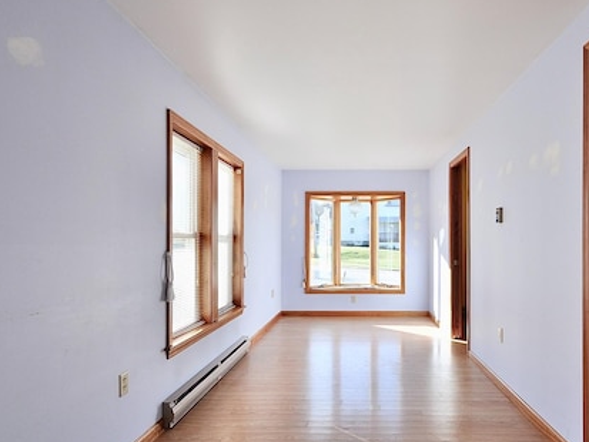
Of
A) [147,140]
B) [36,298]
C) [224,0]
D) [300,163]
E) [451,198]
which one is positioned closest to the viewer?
[36,298]

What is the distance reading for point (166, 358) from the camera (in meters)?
2.96

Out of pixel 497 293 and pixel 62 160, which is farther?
pixel 497 293

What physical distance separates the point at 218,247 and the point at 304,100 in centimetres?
162

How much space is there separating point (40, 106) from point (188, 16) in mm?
946

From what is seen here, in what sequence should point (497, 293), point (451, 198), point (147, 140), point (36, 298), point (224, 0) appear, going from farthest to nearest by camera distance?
point (451, 198) > point (497, 293) > point (147, 140) > point (224, 0) > point (36, 298)

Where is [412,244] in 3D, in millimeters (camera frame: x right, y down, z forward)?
(2022, 401, 6953)

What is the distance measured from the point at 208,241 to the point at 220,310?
0.85 m

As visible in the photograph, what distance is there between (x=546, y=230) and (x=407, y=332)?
11.4 ft

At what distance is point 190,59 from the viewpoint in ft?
9.93

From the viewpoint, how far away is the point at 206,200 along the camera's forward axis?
3930 mm

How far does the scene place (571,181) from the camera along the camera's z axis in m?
2.17

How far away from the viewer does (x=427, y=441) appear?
2486 millimetres

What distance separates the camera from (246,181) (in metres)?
5.11

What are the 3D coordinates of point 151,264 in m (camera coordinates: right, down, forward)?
(-0.87, 0.28, 2.82)

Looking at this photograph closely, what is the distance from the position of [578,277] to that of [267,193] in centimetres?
464

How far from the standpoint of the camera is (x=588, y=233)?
1.97 meters

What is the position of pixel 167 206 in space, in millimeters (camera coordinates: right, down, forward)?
(-835, -95, 3041)

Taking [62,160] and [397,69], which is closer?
[62,160]

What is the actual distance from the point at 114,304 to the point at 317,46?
1.88 m

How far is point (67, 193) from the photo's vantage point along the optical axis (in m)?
2.06

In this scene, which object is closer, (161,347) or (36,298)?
(36,298)

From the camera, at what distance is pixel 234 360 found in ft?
14.0
